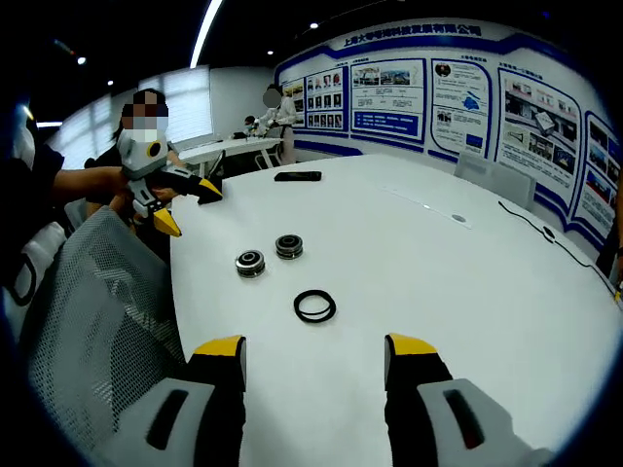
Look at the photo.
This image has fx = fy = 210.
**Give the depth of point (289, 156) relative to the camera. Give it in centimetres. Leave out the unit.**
217.2

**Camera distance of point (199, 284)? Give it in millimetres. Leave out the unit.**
257

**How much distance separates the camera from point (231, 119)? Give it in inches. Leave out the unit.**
133.8

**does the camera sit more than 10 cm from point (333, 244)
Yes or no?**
yes

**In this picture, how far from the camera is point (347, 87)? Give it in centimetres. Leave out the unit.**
230.0

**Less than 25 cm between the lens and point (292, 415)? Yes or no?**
yes

